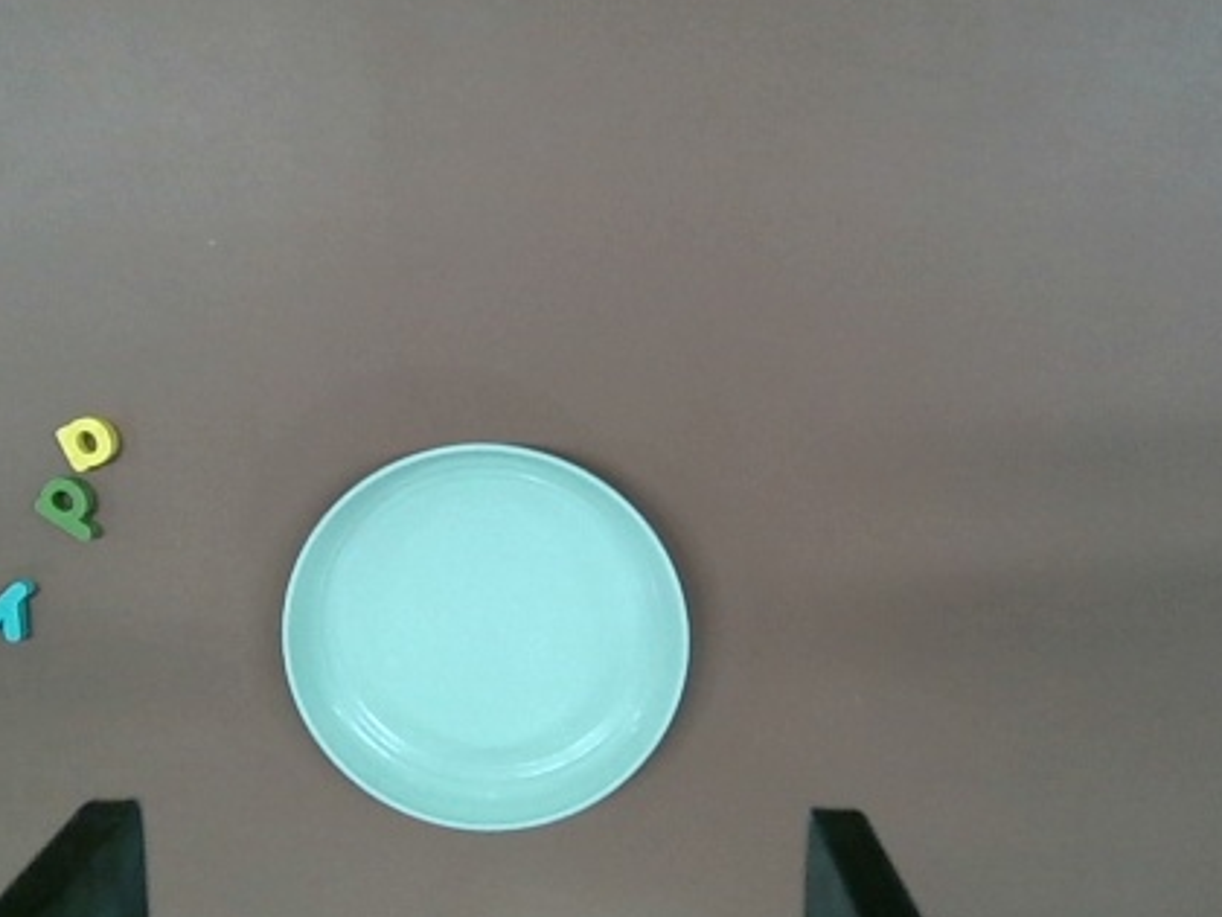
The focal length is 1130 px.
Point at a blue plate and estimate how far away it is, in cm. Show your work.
Location: (484, 621)
Endpoints: (283, 637), (688, 637)
Span in the image = 688 − 283 = 405 px
Real span ≈ 19.9 cm
Distance from the camera = focal length × real span ÷ span in the image = 1130 × 19.9 ÷ 405 = 55.5 cm
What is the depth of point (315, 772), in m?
0.592
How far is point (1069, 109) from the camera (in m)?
0.515
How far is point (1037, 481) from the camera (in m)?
0.547
